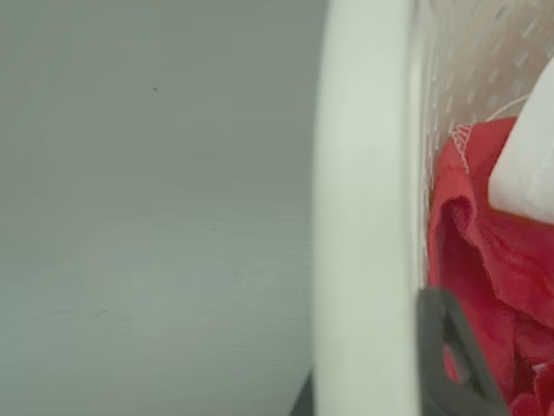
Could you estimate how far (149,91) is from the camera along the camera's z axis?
39.0cm

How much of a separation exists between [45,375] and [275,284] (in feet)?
0.472

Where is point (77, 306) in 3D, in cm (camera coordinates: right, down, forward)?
(-11.4, 5.8, 37.6)

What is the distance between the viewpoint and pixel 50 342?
1.233ft

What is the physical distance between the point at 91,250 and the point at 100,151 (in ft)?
0.191

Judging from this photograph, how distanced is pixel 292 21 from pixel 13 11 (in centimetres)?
16.3

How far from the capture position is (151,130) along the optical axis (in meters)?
0.386

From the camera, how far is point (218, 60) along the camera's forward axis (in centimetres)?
39.0

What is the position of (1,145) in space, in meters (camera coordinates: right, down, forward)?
(-0.155, -0.034, 0.389)

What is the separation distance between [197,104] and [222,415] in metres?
0.186

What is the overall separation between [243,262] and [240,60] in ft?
0.400

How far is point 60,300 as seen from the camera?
37.7 centimetres

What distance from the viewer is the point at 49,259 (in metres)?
0.378

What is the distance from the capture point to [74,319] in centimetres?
37.6

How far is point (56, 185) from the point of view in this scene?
0.384m

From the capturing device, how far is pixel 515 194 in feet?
0.449

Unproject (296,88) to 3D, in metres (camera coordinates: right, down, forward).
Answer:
(0.013, -0.072, 0.383)
